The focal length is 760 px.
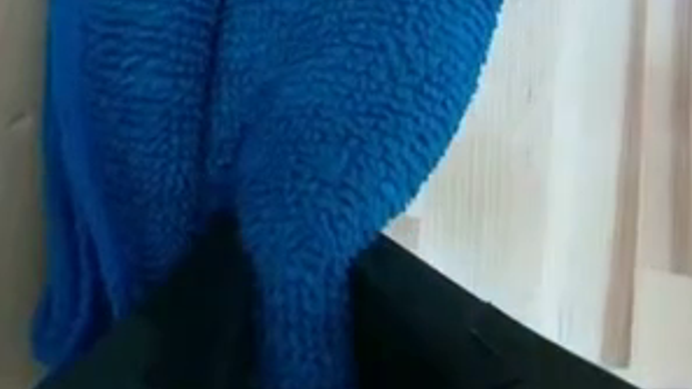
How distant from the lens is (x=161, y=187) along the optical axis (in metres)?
0.097

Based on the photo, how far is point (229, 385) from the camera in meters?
0.068

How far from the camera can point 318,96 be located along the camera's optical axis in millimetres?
96

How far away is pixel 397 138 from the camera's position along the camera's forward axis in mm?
95

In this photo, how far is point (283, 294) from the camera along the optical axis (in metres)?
0.087

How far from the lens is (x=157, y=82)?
0.320 ft

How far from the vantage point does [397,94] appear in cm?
9.6

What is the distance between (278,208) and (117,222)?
0.022 metres

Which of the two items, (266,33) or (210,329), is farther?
(266,33)

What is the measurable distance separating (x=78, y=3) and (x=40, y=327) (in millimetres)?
44

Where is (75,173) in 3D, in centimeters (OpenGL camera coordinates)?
(-3.6, 0.3, -9.6)

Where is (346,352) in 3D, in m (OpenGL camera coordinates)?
(-0.001, -0.018, -0.090)

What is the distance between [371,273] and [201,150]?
2.9 cm

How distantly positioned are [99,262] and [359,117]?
0.038 m

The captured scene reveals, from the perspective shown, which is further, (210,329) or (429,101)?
(429,101)

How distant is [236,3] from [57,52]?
0.084 feet

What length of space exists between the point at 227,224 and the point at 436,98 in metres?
0.031

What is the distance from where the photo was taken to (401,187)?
95mm

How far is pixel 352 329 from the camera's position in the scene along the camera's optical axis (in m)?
0.089

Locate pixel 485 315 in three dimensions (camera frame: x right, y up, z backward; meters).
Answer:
(0.013, -0.011, -0.077)
